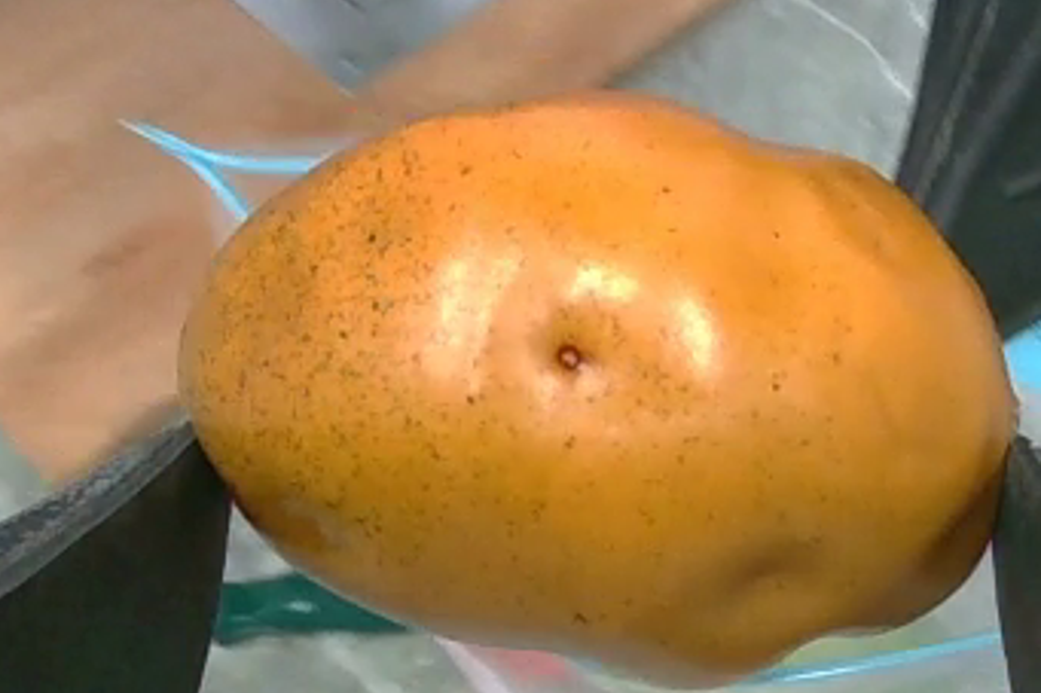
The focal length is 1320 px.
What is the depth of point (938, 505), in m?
0.129
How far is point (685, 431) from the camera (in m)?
0.116
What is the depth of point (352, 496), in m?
0.120
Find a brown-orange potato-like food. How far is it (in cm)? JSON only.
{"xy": [596, 392], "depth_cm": 11.5}
